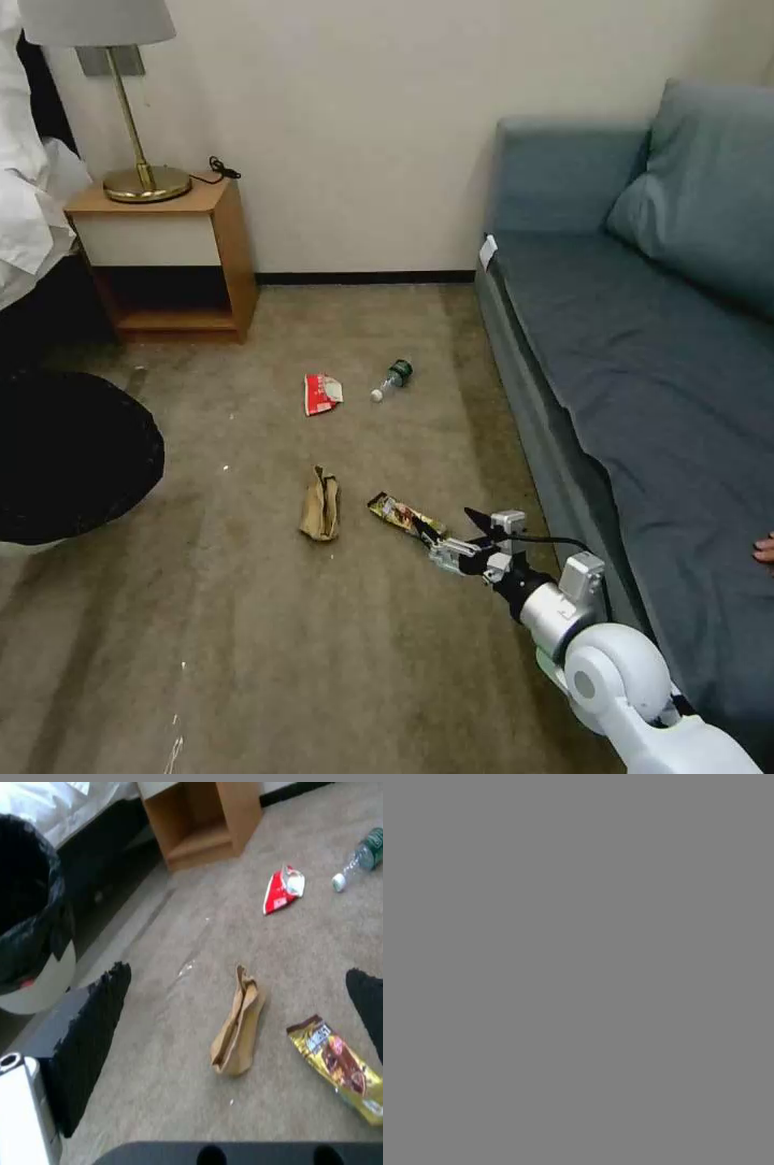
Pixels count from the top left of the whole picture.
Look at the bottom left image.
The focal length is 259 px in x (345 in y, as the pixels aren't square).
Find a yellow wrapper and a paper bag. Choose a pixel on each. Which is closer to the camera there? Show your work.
Yellow wrapper: pixel (346, 1066), depth: about 39.7 cm
Paper bag: pixel (238, 1029), depth: about 46.9 cm
Compare the depths: 39.7 < 46.9
Closer to the camera: yellow wrapper
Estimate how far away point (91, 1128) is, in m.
0.55
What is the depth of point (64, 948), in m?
0.52
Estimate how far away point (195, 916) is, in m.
0.93
